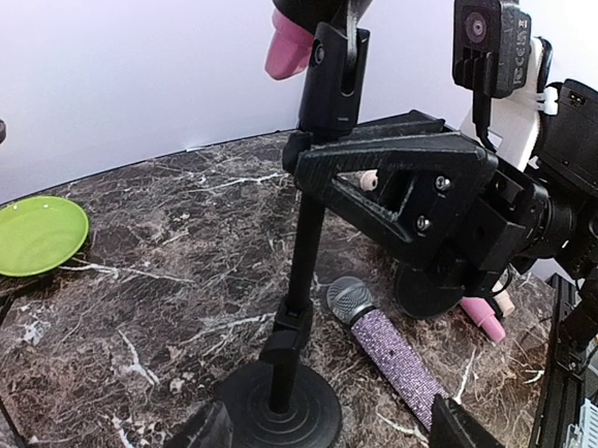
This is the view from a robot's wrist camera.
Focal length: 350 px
**Suppose the glittery handle gets bumped rightward in the photo. Does that move it toward the centre?**
No.

**If a curtain were drawn across the photo starting from the right edge, would the glittery handle be hidden before the centre is?**
Yes.

